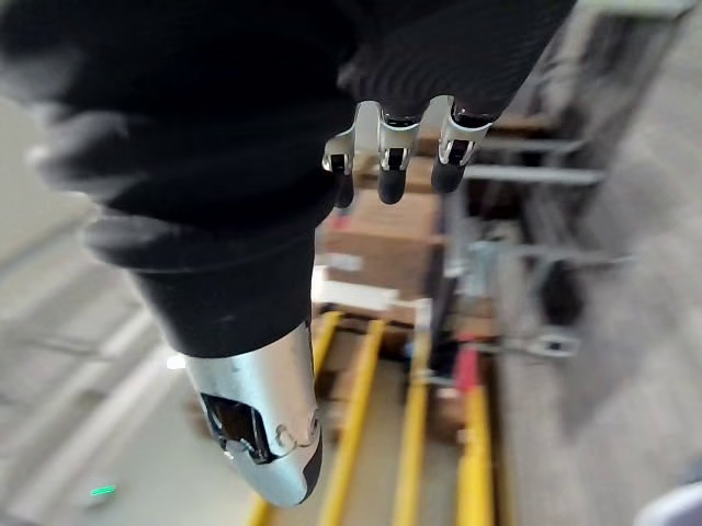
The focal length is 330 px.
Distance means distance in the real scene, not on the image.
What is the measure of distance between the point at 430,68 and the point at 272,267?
46 mm

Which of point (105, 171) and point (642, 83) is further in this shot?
point (642, 83)

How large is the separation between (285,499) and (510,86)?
0.115m

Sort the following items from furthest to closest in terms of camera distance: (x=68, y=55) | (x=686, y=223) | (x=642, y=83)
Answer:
(x=642, y=83) → (x=686, y=223) → (x=68, y=55)

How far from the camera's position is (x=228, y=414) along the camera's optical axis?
0.257 ft

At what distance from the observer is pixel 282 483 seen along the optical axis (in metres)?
0.087

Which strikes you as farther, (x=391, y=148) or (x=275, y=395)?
(x=391, y=148)

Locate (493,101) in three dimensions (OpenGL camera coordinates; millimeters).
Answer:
(33, 38, -72)

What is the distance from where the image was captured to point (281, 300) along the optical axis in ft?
0.225

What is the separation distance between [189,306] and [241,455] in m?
0.045

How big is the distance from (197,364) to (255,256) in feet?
0.098

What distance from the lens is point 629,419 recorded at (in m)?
0.868

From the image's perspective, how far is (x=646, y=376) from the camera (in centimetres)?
84.2

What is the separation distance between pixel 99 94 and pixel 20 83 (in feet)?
0.036

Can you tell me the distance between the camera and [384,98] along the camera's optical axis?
65 millimetres

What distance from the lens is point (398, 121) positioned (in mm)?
147

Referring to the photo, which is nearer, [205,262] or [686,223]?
[205,262]

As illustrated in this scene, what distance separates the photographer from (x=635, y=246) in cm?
92.6

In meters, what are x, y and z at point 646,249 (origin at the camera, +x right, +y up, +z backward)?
(0.821, 0.069, -0.894)

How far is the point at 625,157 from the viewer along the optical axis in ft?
3.277

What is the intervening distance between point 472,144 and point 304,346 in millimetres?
118

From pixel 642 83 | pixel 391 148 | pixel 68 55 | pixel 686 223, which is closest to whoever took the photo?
pixel 68 55

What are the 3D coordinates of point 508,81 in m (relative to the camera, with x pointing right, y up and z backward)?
(0.032, 0.038, -0.065)
